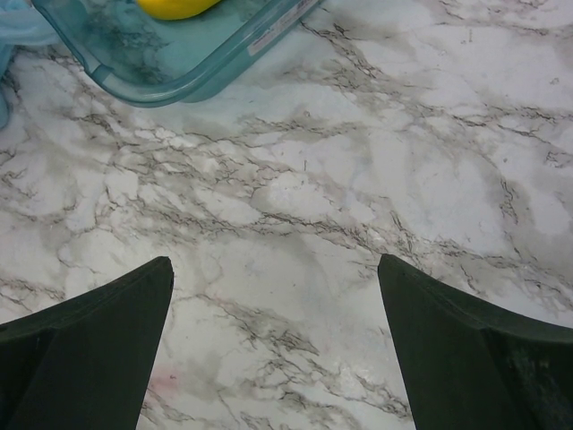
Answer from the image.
[INFO] depth reading for the spot at pixel <96, 146>: 393 mm.
[INFO] dist the spot at pixel <13, 80> to the spot at pixel <96, 146>: 141 mm.
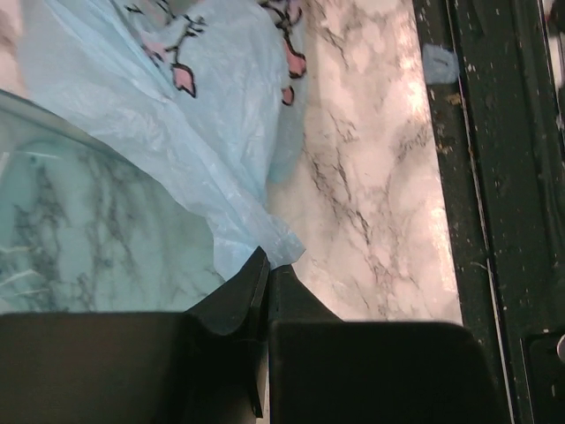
[INFO] depth reading for the spot at pixel <373, 293>: 298 mm.
[INFO] dist the spot at pixel <159, 265> to the spot at pixel <330, 289>: 165 mm.
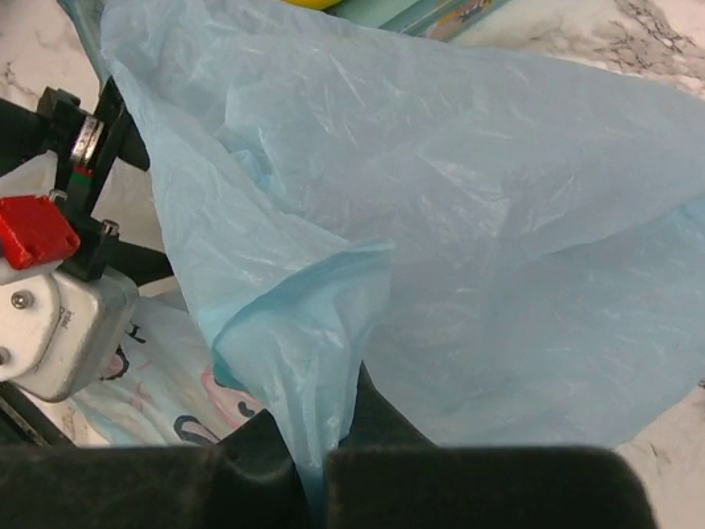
[INFO] depth reading for the spot at pixel <261, 386>: 98 mm.
[INFO] dist the spot at pixel <13, 0> to the spot at pixel <545, 35>: 472 mm.
